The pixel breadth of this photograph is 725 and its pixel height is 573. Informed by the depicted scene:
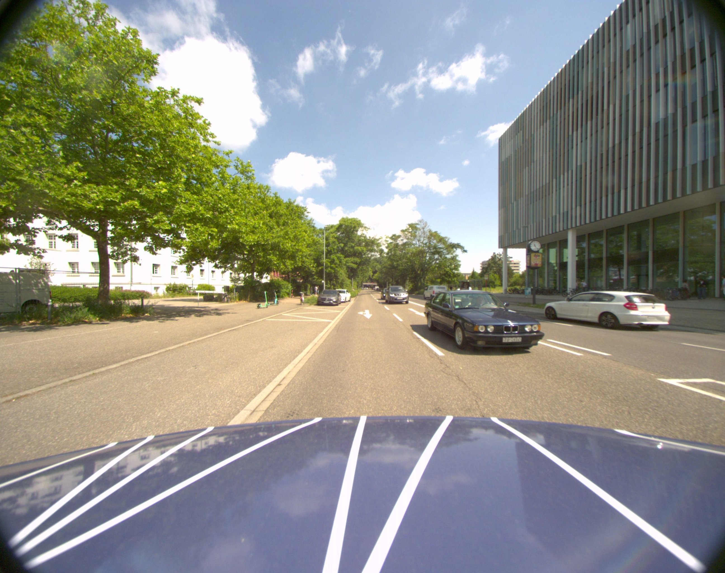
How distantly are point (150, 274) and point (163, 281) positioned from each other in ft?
7.13

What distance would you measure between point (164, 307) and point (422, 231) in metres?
51.5

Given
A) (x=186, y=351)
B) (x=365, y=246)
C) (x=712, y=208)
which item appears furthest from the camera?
(x=365, y=246)

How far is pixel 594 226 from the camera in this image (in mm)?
28568

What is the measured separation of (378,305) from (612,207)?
2487 cm

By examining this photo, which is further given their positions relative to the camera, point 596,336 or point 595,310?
point 595,310

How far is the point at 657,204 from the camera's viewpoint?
69.3ft

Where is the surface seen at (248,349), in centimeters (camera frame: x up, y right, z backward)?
(-163, -313, -692)

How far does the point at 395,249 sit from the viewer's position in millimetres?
55122

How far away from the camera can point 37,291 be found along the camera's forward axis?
11230mm

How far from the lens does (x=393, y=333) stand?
9.46 metres

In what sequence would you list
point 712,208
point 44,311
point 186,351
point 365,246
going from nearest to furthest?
1. point 186,351
2. point 44,311
3. point 712,208
4. point 365,246

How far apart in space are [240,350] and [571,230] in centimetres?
3749

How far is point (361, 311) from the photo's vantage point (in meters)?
17.8

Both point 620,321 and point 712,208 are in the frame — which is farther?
point 712,208

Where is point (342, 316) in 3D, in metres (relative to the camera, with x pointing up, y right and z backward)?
(-1.61, -1.30, -15.28)

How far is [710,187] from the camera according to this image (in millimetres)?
17698

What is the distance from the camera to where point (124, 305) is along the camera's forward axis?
11511 mm

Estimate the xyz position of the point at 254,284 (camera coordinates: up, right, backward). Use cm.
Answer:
(48, -997, -2317)

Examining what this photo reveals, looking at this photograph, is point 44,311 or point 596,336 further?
point 44,311

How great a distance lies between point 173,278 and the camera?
3373 centimetres

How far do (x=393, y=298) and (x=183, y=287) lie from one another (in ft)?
91.5

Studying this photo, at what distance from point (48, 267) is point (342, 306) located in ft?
88.4
